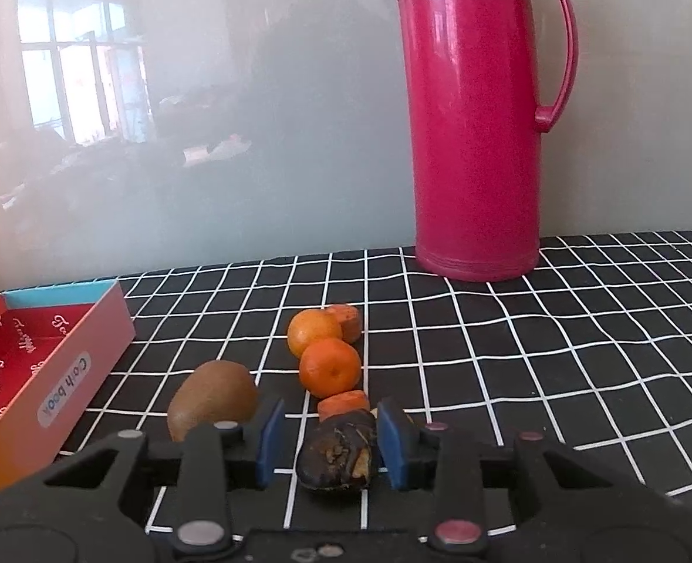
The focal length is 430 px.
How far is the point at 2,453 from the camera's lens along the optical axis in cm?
18.2

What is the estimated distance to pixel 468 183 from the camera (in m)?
0.375

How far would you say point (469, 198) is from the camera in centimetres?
38.0

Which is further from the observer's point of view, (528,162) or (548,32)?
(548,32)

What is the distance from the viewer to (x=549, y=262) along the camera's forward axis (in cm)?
42.5

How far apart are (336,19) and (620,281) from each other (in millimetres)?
399

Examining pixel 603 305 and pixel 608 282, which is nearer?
pixel 603 305

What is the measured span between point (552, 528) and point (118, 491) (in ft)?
0.232

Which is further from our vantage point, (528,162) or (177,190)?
(177,190)

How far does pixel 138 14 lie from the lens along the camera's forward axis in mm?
408

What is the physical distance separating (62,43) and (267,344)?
0.478 meters

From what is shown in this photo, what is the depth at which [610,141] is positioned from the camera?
44.3 cm

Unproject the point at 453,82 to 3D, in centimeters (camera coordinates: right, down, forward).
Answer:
(9.3, -17.1, 34.1)

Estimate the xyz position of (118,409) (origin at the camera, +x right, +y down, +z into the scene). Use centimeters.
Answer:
(-16.7, 9.3, 28.1)

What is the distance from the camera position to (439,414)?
0.256 m

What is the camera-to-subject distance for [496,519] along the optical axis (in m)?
0.173

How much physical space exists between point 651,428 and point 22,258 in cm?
77.3
